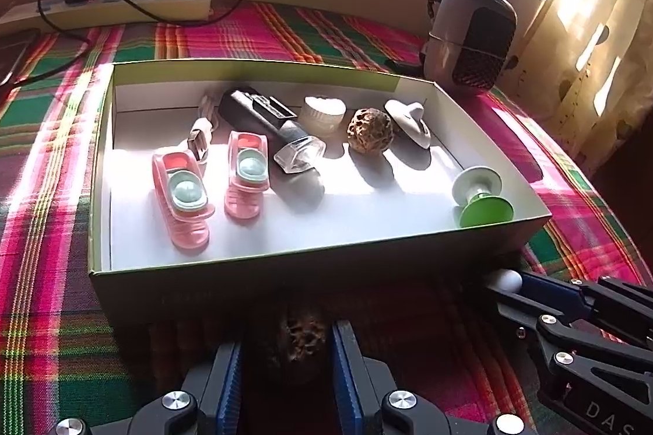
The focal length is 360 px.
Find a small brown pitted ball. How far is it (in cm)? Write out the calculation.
Pixel: (372, 127)
Opposite edges: (347, 130), (393, 130)
Span in the image = 393 - 347 = 46 px
True span ≈ 2.8 cm
Distance = focal length · true span / span in the image = 360 · 2.8 / 46 = 21.9 cm
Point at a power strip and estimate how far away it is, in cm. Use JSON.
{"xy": [174, 3], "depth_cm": 31.4}
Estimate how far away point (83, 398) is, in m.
0.101
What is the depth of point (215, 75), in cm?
20.1
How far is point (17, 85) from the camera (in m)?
0.204
